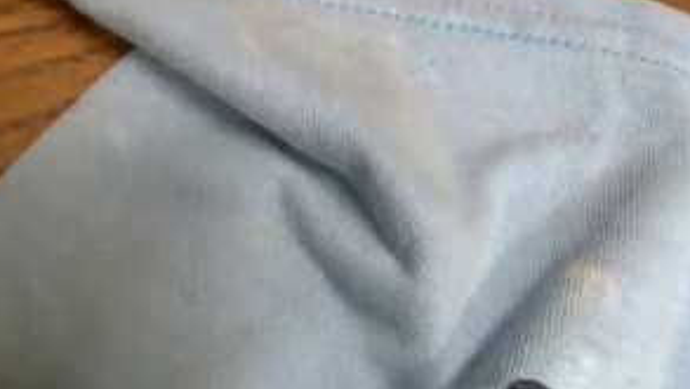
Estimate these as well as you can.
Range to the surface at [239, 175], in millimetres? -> 119 mm.
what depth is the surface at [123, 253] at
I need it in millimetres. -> 111 mm.
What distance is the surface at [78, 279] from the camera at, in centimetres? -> 10.8 cm.
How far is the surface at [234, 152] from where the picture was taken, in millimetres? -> 121 mm.
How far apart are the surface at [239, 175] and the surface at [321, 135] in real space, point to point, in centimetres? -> 1.4 cm.
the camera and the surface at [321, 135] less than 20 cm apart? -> Yes.
